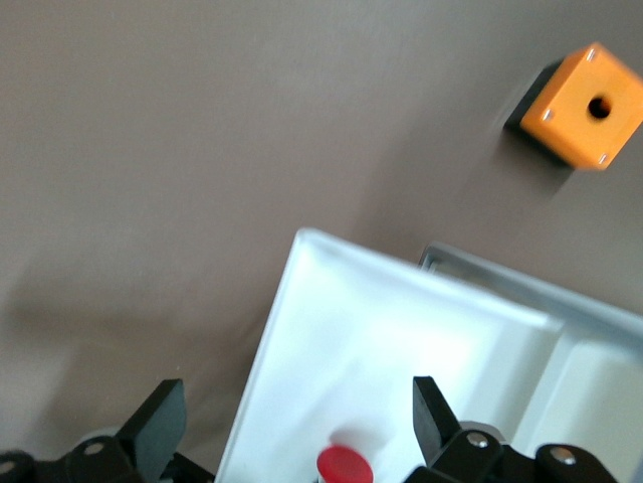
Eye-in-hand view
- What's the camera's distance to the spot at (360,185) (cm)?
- 39.2 centimetres from the camera.
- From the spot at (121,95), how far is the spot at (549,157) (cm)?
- Roughly 42.6 centimetres.
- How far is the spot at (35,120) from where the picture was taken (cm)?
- I'd estimate 36.6 centimetres.
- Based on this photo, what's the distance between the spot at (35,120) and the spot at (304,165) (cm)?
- That's roughly 25.9 centimetres.
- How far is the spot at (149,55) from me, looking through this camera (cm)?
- 36.1 centimetres.
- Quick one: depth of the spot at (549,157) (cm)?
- 39.3 centimetres, roughly.
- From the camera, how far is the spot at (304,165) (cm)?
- That's 38.6 centimetres.
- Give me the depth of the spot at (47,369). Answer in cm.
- Approximately 41.0 centimetres.
